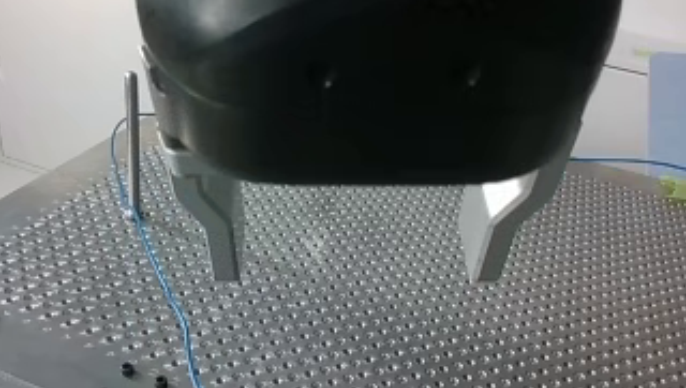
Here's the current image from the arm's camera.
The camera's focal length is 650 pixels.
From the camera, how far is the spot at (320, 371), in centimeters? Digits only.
52.4
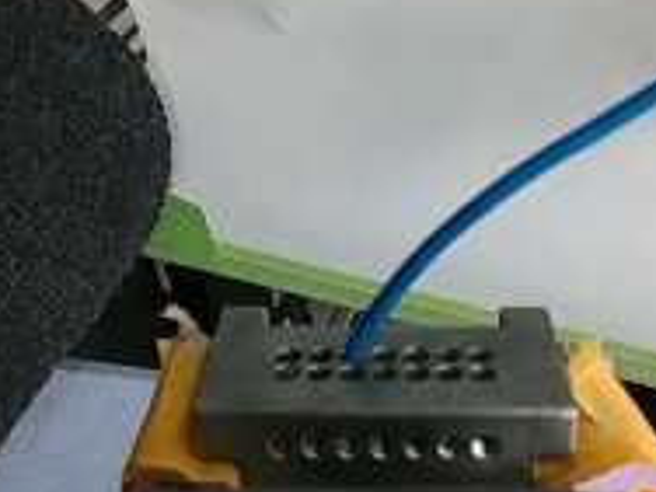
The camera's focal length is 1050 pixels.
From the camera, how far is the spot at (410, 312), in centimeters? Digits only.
46.2
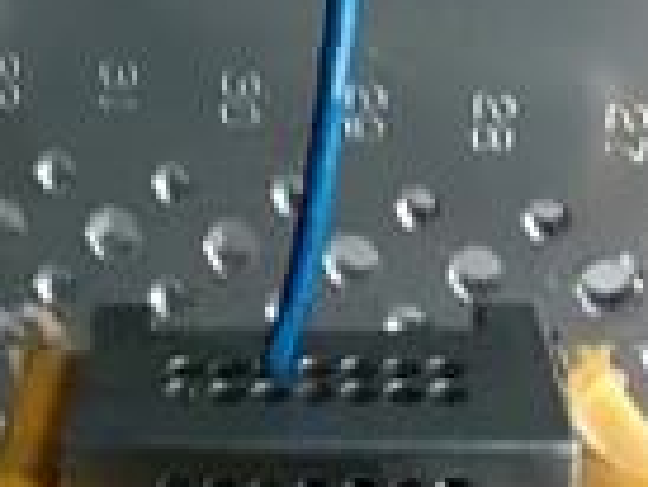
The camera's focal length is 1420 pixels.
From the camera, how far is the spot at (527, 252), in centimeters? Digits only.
22.4
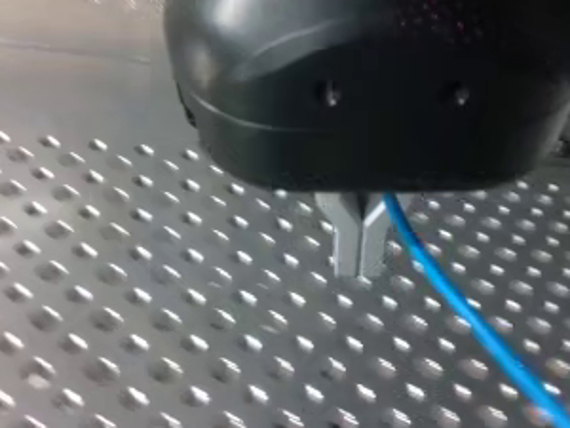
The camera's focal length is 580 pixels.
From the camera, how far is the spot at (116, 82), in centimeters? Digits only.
30.0
